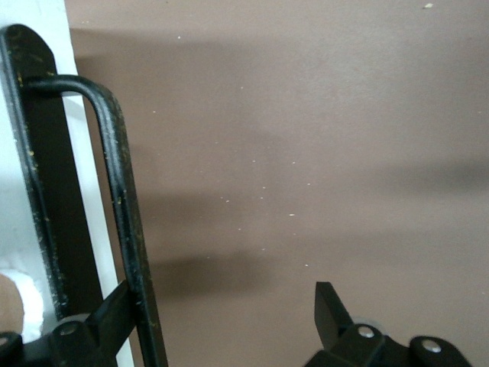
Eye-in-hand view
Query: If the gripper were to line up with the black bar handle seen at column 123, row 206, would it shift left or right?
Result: left
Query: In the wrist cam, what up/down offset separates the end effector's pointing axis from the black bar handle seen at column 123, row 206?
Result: up 56 mm
